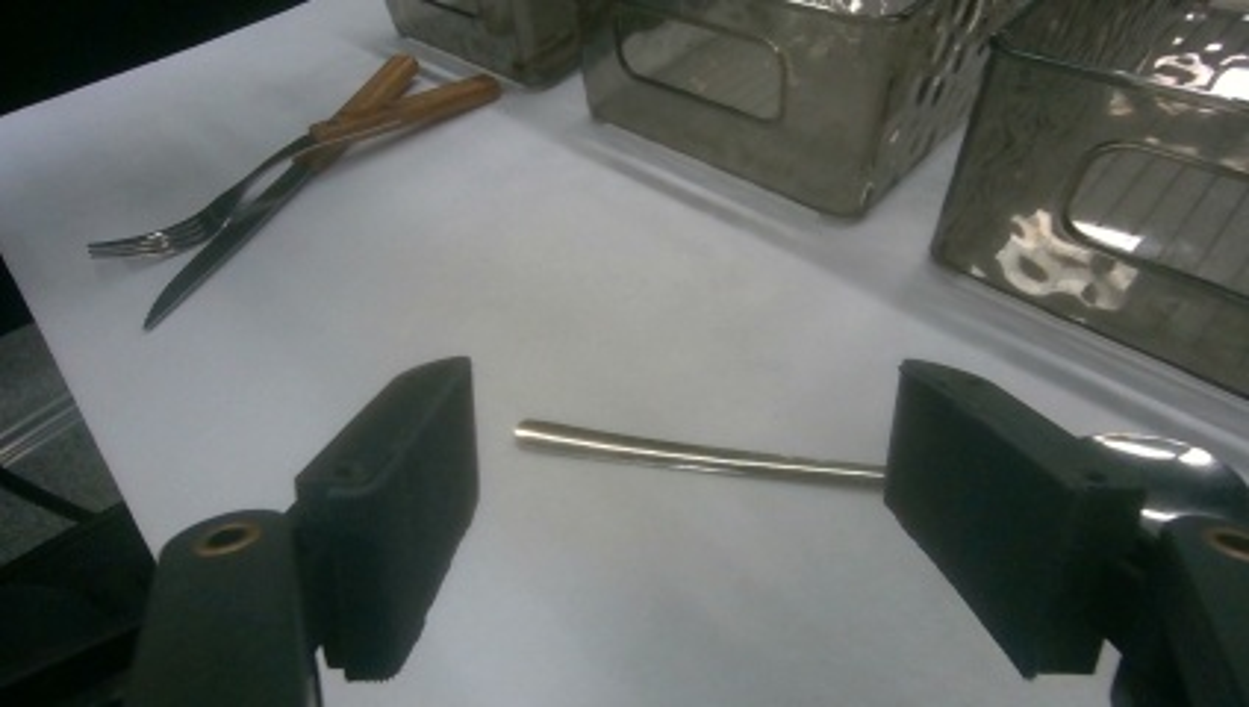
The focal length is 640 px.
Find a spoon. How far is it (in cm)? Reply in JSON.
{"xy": [693, 452], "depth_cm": 18.7}
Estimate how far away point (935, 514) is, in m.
0.09
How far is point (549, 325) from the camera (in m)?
0.23
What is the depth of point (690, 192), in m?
0.27
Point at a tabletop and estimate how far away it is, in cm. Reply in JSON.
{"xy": [590, 251], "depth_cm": 25.2}
